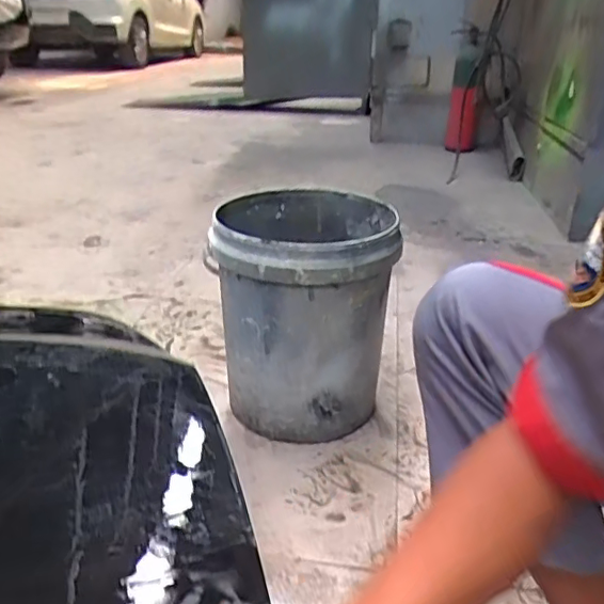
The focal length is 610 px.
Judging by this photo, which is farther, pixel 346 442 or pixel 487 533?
pixel 346 442

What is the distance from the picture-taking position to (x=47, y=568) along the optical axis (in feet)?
1.561

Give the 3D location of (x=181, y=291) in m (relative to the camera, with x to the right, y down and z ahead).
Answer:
(-0.323, -0.027, 1.647)

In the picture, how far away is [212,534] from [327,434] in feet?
1.734

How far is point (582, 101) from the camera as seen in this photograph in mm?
1898

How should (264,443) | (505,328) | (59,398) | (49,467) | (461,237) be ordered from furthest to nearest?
(461,237)
(264,443)
(59,398)
(49,467)
(505,328)

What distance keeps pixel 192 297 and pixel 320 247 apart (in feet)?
2.625

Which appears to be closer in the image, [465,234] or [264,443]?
[264,443]

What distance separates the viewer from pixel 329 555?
0.839 m

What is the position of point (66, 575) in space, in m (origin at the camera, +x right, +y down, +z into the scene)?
(-0.182, 0.211, 0.472)

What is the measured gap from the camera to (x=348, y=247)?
35.25 inches

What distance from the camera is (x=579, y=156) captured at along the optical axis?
1904mm

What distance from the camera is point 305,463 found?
100.8 centimetres

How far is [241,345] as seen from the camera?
1.025m

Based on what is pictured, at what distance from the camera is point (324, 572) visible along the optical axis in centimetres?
81.0

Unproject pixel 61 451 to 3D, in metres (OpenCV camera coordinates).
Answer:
(-0.239, 0.149, 0.608)

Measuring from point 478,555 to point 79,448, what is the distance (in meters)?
0.408

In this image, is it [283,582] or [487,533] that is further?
[283,582]

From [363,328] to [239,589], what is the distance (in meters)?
0.538

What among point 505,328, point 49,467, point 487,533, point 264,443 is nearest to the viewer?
point 487,533

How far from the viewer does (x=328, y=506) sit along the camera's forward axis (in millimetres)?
921

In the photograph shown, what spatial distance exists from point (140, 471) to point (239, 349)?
448mm

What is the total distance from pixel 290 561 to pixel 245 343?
34.7 cm
